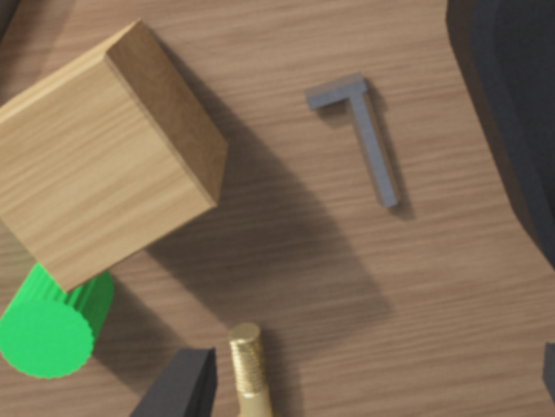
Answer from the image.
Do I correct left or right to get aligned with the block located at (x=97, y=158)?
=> left
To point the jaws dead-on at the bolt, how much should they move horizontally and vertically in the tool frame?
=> left by 1.5 in; down by 3.2 in
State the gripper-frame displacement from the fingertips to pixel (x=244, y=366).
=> left by 1.6 in; down by 3.1 in; forward by 4.1 in
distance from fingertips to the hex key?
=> 4.4 in
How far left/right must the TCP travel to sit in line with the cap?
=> left by 3.9 in
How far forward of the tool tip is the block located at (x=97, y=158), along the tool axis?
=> 2.4 in
